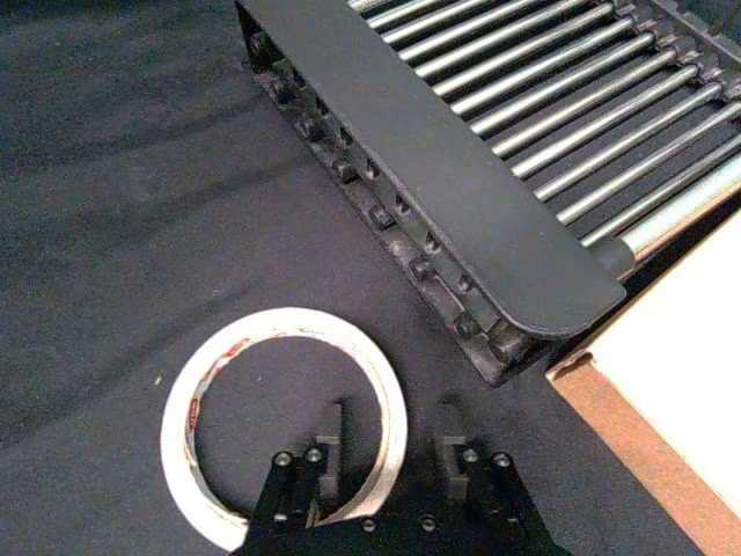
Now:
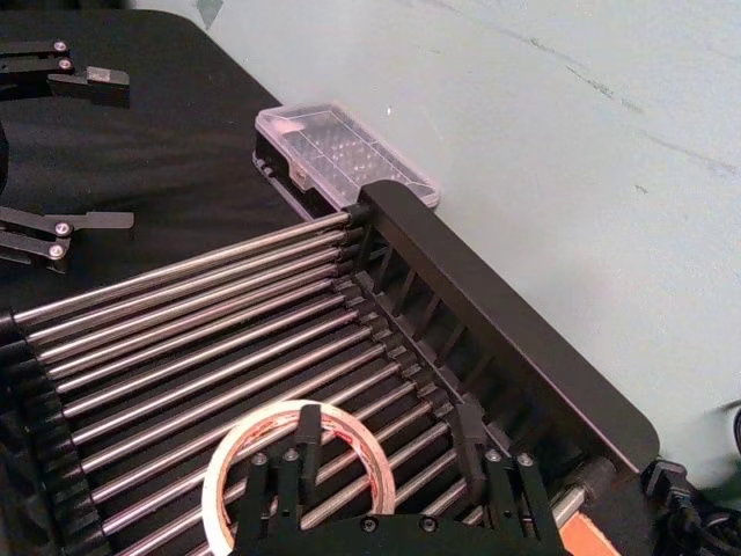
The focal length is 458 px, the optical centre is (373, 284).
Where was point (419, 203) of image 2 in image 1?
out of view
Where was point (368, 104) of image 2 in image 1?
out of view
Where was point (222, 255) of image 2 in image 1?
out of view
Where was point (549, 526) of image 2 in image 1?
on the gripper
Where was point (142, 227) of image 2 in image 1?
out of view
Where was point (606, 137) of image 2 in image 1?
out of view
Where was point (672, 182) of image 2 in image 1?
out of view
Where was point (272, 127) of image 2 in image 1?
out of view
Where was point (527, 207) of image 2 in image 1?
out of view
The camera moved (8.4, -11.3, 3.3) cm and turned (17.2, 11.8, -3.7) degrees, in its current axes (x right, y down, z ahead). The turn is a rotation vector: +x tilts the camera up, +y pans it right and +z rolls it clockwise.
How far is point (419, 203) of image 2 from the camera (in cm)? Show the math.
Same point in image 1: out of view, so can't triangulate
Depth by eye ~ 29.6 cm
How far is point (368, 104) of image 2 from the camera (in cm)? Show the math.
Same point in image 1: out of view, so can't triangulate
Depth by eye ~ 41.6 cm
